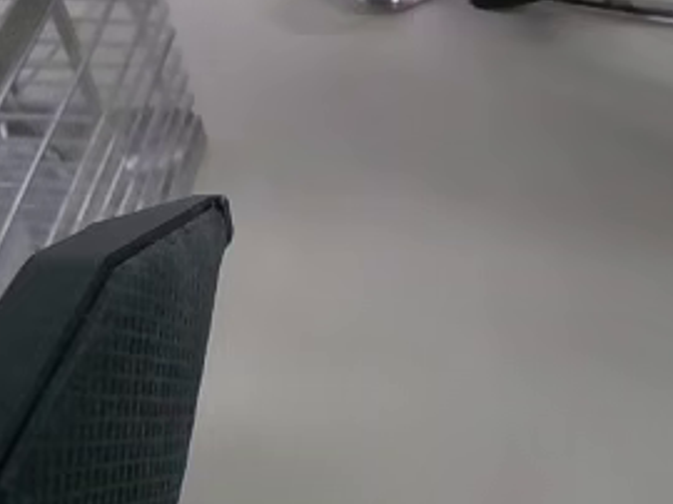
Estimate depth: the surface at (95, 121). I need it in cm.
27.6 cm
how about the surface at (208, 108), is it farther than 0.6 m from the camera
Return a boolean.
false
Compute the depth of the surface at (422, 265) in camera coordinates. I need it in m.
0.336 m
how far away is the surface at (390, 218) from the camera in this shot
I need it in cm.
34.9 cm
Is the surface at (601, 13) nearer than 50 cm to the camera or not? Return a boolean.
true
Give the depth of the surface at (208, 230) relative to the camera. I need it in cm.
9.9 cm
